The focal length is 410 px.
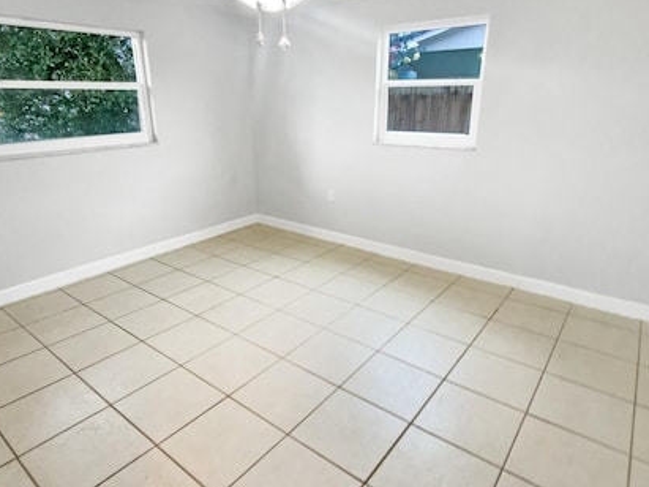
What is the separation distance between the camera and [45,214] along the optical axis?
118 inches

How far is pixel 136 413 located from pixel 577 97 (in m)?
3.12

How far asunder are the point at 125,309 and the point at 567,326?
2948 mm

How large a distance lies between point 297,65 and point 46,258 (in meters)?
2.72

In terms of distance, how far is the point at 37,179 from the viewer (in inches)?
114

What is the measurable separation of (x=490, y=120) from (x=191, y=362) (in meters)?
2.58

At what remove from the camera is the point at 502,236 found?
3.16 meters

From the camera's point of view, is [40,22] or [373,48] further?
[373,48]

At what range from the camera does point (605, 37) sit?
2.49m

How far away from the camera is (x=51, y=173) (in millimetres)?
2963

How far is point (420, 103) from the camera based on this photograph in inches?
133

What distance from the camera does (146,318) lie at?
2.72m

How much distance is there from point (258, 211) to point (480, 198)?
253cm

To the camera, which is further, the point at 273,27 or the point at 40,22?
the point at 273,27

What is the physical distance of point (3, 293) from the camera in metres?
2.85

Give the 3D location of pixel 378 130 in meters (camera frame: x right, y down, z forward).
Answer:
(0.46, -0.99, 3.59)

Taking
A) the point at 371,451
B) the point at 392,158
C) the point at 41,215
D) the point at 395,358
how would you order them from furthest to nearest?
the point at 392,158 > the point at 41,215 > the point at 395,358 > the point at 371,451

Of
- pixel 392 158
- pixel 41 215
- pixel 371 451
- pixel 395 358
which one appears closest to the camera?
pixel 371 451

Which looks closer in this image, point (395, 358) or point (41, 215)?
point (395, 358)

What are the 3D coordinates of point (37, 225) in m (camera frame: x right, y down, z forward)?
(-2.13, -0.14, 2.95)

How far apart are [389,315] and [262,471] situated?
1419 mm

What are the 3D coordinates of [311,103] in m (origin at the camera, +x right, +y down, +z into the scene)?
(-0.13, -1.34, 3.88)

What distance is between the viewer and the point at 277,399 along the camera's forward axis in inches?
79.3
